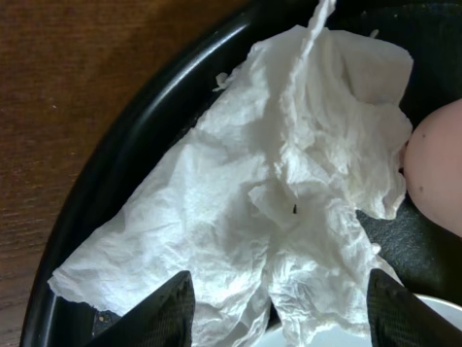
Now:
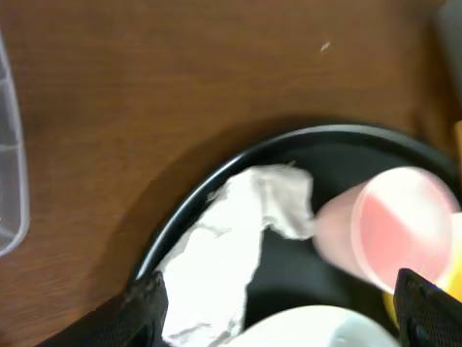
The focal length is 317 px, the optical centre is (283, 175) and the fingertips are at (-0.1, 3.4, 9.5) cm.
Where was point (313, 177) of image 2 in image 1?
[412, 59]
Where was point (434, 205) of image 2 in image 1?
out of view
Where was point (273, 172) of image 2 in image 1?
[346, 34]
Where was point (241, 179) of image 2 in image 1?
[280, 44]
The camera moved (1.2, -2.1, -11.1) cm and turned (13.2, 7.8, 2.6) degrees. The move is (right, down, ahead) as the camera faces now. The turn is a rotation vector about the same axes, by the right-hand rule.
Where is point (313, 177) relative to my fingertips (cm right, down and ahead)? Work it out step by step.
Same point in image 1: (412, 59)
Lens distortion: small
Without the rotation = (412, 59) rotated by (-13.2, -7.8, -2.6) degrees = (355, 136)
Disparity in x = 355 - 313 = 42 px
Pixels from centre = 355 - 283 = 72 px
Depth = (focal length * move right - pixels from centre * move ahead) / disparity = (317 * 1.2 - 72 * (-11.1)) / 42 = (380.4 - (-799.2)) / 42 = 1179.6 / 42 = 28.1 cm
Right of the camera = (x - centre x) * depth / focal length = (313 - 283) * 28.1 / 317 = 2.7 cm
Down from the camera = (y - centre y) * depth / focal length = (177 - 175) * 28.1 / 317 = 0.2 cm
Offset = (right, down, depth) - fingertips = (2.7, 0.2, 28.1) - (-0.1, 3.4, 9.5) = (2.8, -3.2, 18.6) cm
Between the fingers? no
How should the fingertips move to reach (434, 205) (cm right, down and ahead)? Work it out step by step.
Same point in image 1: out of view, so can't triangulate
Depth by eye ~ 20.8 cm
Right of the camera = (x - centre x) * depth / focal length = (434 - 283) * 20.8 / 317 = 9.9 cm
Down from the camera = (y - centre y) * depth / focal length = (205 - 175) * 20.8 / 317 = 2.0 cm
Offset = (right, down, depth) - fingertips = (9.9, 2.0, 20.8) - (-0.1, 3.4, 9.5) = (10.0, -1.4, 11.3) cm
Between the fingers? no
